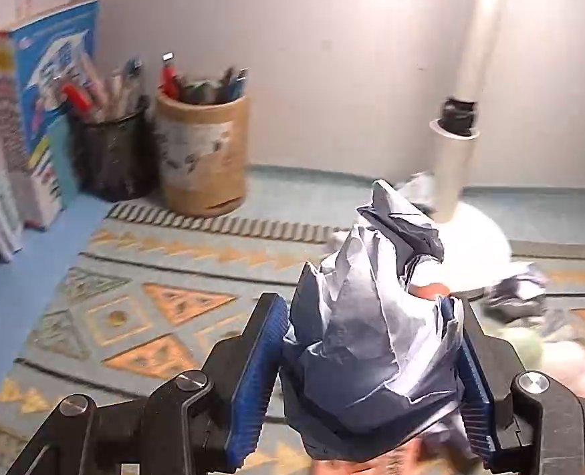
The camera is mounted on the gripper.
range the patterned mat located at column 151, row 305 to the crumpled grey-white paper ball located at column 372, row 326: 11.3 inches
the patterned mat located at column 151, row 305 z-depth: 13.1 inches
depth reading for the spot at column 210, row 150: 15.1 inches
